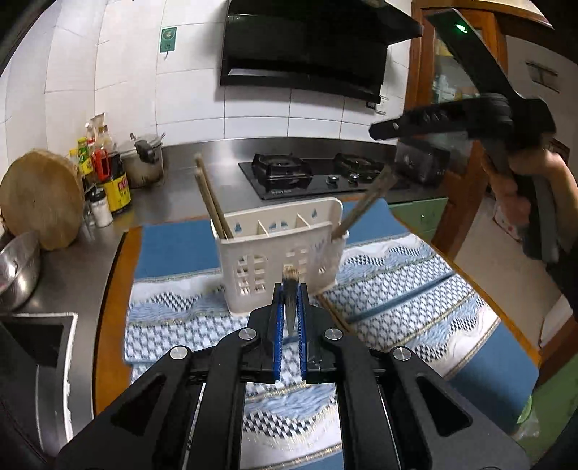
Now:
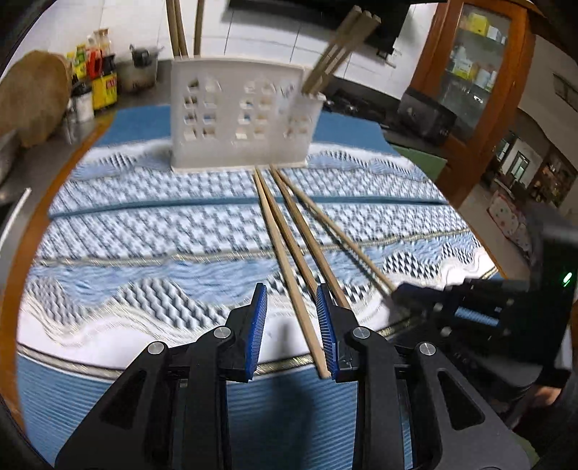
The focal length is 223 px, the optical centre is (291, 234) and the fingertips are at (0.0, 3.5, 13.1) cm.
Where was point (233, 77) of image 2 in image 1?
[275, 248]
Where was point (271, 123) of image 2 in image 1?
[309, 269]
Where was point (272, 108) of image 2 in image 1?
[309, 259]
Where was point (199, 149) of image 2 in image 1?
[252, 299]
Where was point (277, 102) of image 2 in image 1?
[312, 254]
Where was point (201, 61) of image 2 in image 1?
[245, 241]
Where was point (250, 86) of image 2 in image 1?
[290, 251]
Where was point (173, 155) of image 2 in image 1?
[228, 300]
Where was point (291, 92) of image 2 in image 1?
[323, 244]
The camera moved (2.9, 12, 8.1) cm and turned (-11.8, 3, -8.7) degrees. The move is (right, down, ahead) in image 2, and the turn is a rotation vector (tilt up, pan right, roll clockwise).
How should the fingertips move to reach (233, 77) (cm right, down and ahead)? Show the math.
In image 1: (275, 248)
Lens distortion: too large to triangulate
Depth ~ 18.3 cm
Right of the camera ~ -6.0 cm
Down from the camera ~ -16.2 cm
From the fingertips = (right, down, depth) - fingertips = (-6.0, -16.2, 18.3) - (0.0, 3.5, 13.1) = (-6.0, -19.7, 5.2) cm
Would the fingertips close on that exact spot? no
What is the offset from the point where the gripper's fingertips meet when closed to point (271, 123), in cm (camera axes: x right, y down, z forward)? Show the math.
In image 1: (309, 269)
Lens distortion: too large to triangulate
Depth ~ 24.5 cm
Right of the camera ~ -2.4 cm
Down from the camera ~ -13.3 cm
From the fingertips = (right, down, depth) - fingertips = (-2.4, -13.3, 24.5) - (0.0, 3.5, 13.1) = (-2.4, -16.8, 11.4) cm
Would the fingertips close on that exact spot? no
